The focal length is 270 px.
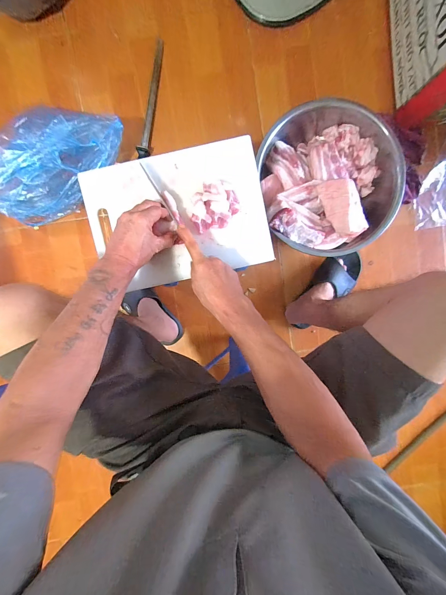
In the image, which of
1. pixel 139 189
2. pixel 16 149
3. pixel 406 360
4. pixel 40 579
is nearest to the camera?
pixel 40 579

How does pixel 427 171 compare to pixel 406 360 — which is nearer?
pixel 406 360

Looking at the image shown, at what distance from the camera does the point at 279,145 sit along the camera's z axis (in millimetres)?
676

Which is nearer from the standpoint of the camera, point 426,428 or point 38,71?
point 38,71

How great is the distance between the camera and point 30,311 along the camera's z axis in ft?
1.148

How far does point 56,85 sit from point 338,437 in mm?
1040

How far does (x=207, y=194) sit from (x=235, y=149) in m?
0.108

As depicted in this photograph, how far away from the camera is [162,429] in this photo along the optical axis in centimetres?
39.5

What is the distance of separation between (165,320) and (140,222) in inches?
13.84

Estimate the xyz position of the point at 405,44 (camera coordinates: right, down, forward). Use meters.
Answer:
(0.451, -0.626, 0.658)

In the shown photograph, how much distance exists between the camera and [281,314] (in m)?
0.803

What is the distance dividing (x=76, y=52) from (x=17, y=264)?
23.84 inches

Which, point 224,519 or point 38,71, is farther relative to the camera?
point 38,71

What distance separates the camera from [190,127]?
0.747 metres

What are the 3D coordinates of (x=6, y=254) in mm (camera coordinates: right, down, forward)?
(-629, -126, 771)

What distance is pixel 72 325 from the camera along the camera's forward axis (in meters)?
0.328

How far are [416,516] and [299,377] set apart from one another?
15.7cm

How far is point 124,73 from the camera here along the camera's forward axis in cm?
72.9

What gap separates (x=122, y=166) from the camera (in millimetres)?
506

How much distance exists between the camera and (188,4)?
703mm

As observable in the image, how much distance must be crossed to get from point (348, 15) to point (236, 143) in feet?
2.009

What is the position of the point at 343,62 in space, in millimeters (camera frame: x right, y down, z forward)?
(334, -653, 738)

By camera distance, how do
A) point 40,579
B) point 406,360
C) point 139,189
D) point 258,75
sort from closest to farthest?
point 40,579
point 406,360
point 139,189
point 258,75
